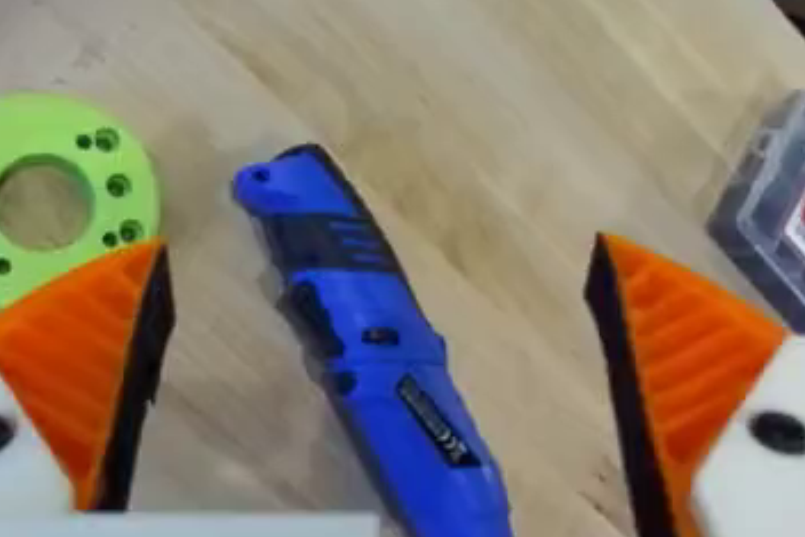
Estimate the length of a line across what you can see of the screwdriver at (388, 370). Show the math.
True size: about 5.3 cm
Opposite edges: (331, 400), (443, 342)
Apparent size = sqrt((443 - 331)^2 + (400 - 342)^2) = 126 px
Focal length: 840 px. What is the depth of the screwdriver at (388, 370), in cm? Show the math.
Depth = focal length * true size / apparent size = 840 * 5.3 / 126 = 35.3 cm
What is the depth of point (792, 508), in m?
0.107
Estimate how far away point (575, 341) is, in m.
0.443
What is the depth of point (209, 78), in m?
0.377
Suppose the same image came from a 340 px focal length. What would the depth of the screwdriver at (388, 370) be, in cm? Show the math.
Depth = focal length * true size / apparent size = 340 * 5.3 / 126 = 14.3 cm
